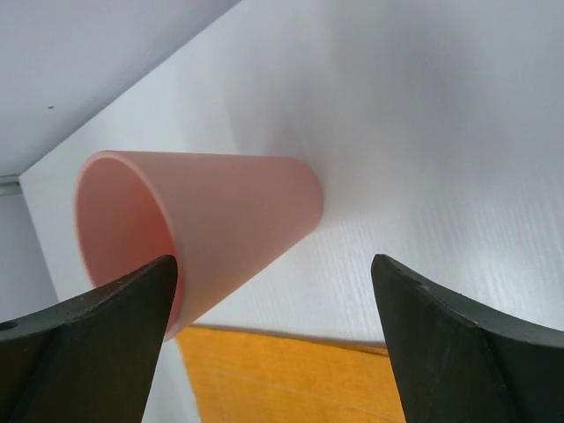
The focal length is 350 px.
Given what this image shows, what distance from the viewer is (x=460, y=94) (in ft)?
0.57

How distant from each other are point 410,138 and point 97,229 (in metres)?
0.18

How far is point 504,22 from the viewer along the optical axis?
15.8cm

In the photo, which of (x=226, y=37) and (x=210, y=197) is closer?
(x=210, y=197)

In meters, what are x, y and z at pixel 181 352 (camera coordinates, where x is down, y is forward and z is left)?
(0.152, 0.376, 0.110)

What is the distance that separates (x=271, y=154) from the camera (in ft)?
0.83

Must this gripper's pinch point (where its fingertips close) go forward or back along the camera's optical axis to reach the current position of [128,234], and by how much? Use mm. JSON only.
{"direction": "forward", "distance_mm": 40}

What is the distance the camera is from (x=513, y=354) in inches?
2.37

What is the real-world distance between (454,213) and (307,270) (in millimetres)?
109

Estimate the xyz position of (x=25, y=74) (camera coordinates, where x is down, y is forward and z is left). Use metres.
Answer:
(-0.114, 0.278, 0.209)

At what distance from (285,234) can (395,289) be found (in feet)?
0.28

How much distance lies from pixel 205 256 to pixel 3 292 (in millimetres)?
635

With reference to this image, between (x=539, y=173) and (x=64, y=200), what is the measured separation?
536mm

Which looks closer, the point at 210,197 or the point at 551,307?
the point at 210,197

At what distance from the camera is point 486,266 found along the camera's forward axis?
183 millimetres

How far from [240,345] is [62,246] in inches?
14.59

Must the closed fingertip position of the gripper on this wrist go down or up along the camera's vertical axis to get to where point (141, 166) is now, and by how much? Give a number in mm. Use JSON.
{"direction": "up", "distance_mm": 39}

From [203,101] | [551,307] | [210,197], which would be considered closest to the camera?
[210,197]

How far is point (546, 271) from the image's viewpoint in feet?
0.55

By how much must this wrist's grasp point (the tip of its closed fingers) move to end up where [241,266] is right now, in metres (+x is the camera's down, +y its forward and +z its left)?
(0.004, 0.010, 0.015)

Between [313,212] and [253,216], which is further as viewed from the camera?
[313,212]

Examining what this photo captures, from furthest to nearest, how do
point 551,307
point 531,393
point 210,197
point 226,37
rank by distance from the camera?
point 226,37, point 551,307, point 210,197, point 531,393

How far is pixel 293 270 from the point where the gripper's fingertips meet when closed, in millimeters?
116

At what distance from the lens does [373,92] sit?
0.20 metres

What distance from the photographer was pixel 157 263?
131 mm

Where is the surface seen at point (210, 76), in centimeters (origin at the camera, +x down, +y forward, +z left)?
(-11.0, 27.2, 5.7)

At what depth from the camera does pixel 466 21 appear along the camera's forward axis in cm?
16.6
